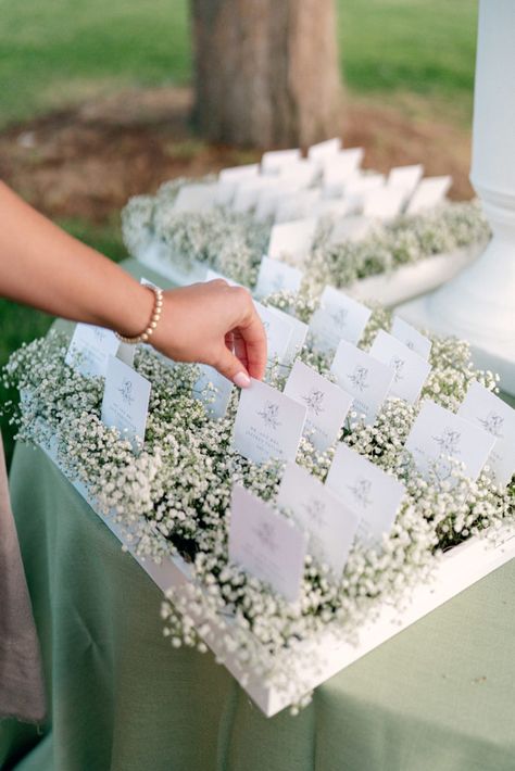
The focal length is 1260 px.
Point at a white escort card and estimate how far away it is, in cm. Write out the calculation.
Position in the image: (319, 516)
Opposite edges: (287, 465), (346, 563)
Apparent size = √((346 - 287)² + (563 - 465)²) = 114 px
Physical size ≈ 10.0 cm
Distance = focal length × physical size / apparent size = 1260 × 10.0 / 114 = 110.5 cm
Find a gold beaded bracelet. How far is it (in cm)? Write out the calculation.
Position in the image: (152, 319)
Opposite edges: (133, 344), (162, 290)
Apparent size = √((162 - 133)² + (344 - 290)²) = 61 px
Physical size ≈ 5.7 cm
Distance = focal length × physical size / apparent size = 1260 × 5.7 / 61 = 117.7 cm
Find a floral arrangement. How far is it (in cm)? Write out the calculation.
Position in the image: (324, 261)
Opposite edges: (125, 235), (484, 241)
Apparent size = √((484 - 125)² + (241 - 235)²) = 359 px
Physical size ≈ 55.3 cm
Distance = focal length × physical size / apparent size = 1260 × 55.3 / 359 = 194.1 cm
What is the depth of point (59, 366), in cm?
145.5
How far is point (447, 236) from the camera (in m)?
2.00
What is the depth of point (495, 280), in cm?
164.3
